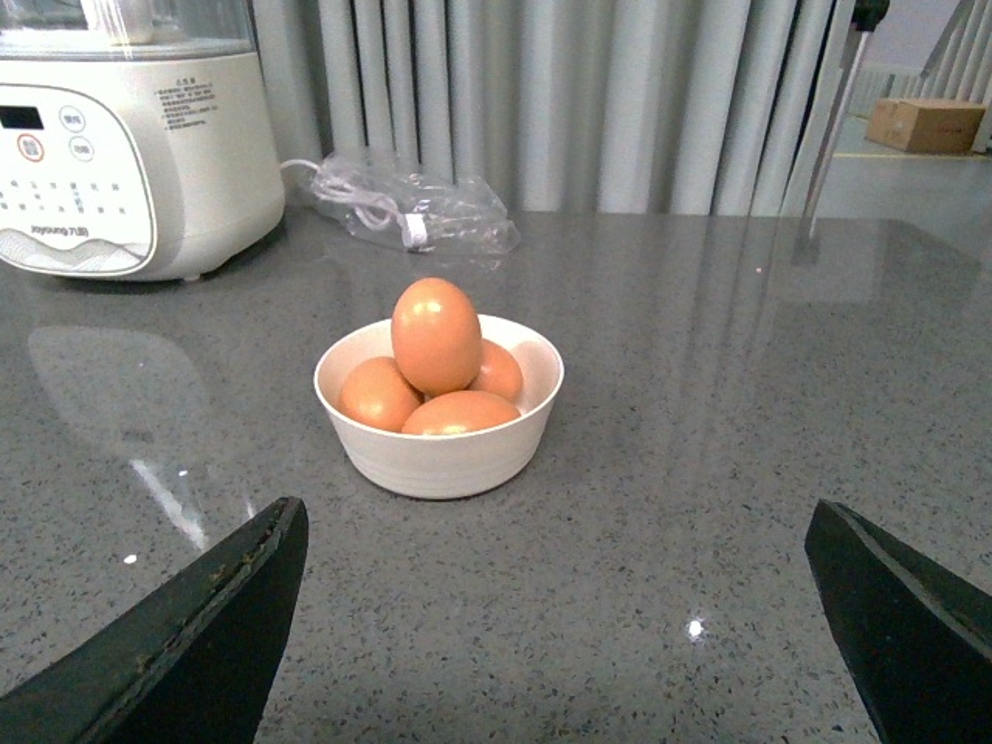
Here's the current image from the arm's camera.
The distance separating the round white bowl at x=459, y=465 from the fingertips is 16.6 centimeters.
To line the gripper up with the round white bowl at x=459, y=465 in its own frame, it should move 2.5 centimeters to the left and 9.5 centimeters down.
